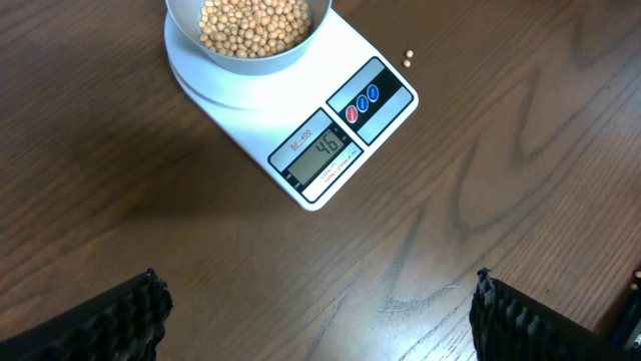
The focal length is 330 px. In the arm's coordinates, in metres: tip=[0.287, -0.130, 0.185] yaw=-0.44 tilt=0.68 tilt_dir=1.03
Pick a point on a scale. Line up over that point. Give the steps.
Scale: at (310, 115)
Going straight down, the gripper lands at: (301, 267)
Gap right in the picture: about 0.003 m
Gap up in the picture: about 0.129 m
Picture right, in the arm's axes = (cos(yaw), sin(yaw)) = (cos(-0.44), sin(-0.44)) = (0.905, -0.426)
Picture up, in the arm's axes = (-sin(yaw), cos(yaw)) = (0.426, 0.905)
Move = gap right * picture right + gap up * picture up = 0.003 * (0.905, -0.426) + 0.129 * (0.426, 0.905) = (0.058, 0.115) m
New position = tip + move = (0.287, -0.130) + (0.058, 0.115) = (0.345, -0.015) m
Distance to move = sqrt(0.058^2 + 0.115^2) = 0.129 m
Already lined up (within 0.02 m)? 0.129 >= 0.02, so no
